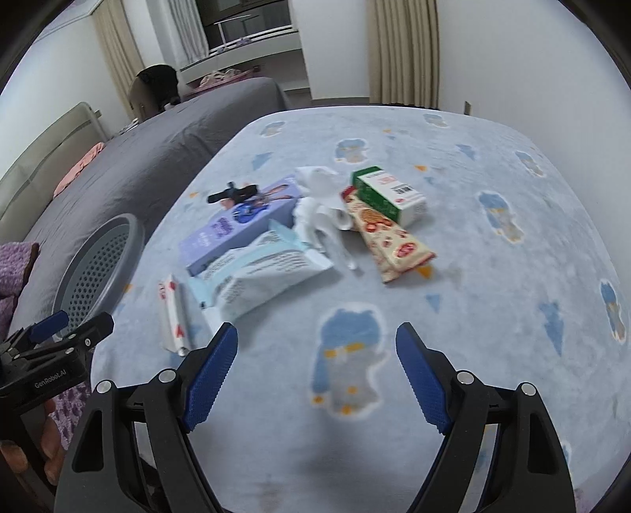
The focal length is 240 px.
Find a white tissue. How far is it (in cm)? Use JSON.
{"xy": [320, 210], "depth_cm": 19.5}
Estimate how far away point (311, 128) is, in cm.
40.9
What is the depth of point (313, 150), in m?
0.352
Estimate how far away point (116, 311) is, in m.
0.223
